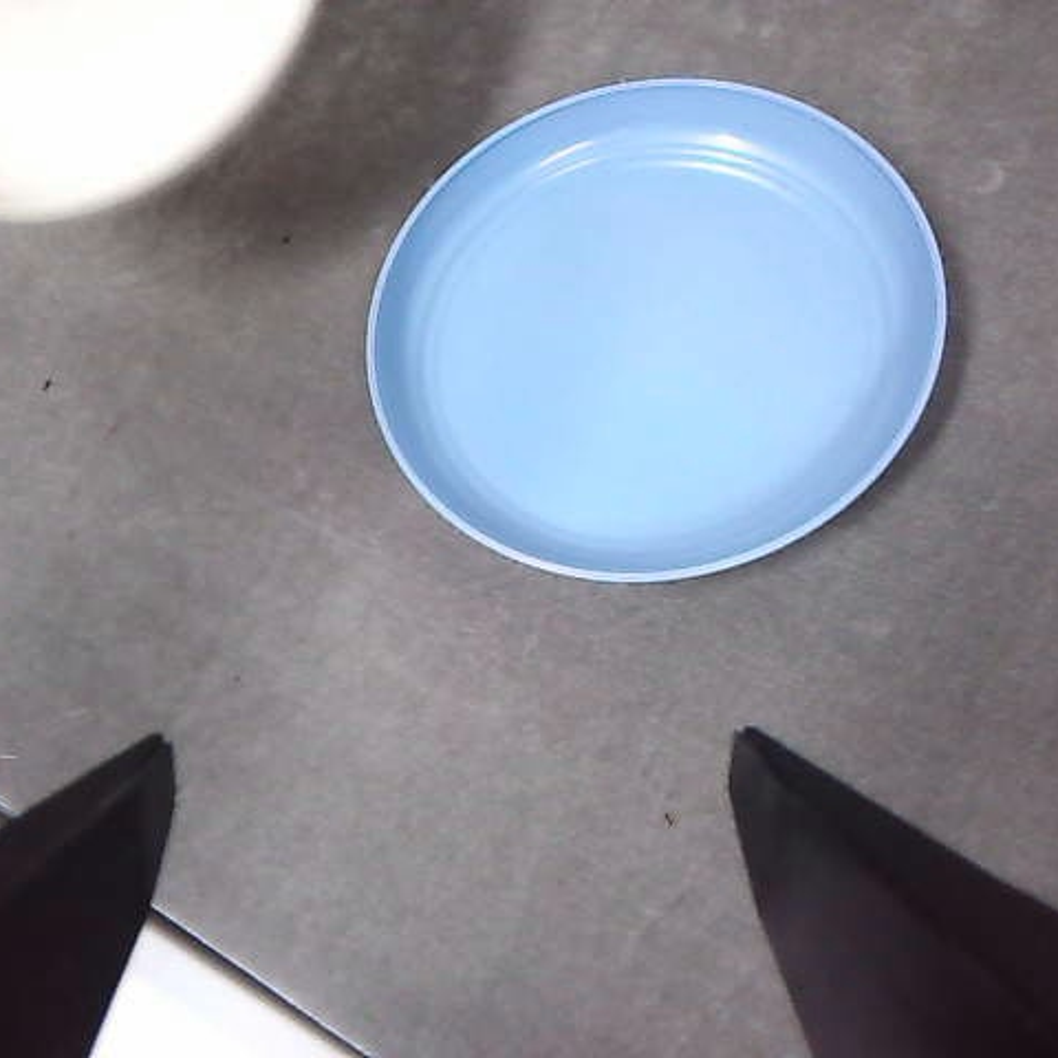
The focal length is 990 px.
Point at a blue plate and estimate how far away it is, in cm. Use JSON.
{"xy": [655, 320], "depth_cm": 37.1}
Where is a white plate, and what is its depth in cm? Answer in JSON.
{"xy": [60, 89], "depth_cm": 44.2}
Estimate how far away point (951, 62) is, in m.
0.38
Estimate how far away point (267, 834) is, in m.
0.35
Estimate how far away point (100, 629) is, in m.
0.39
